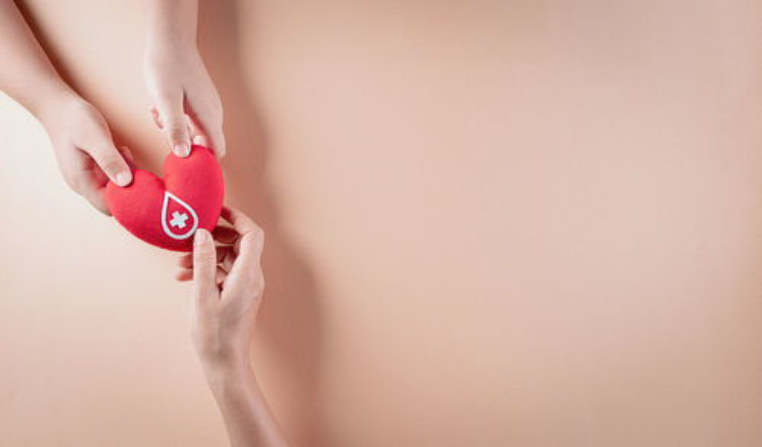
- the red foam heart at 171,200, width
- Roughly 9.8 cm
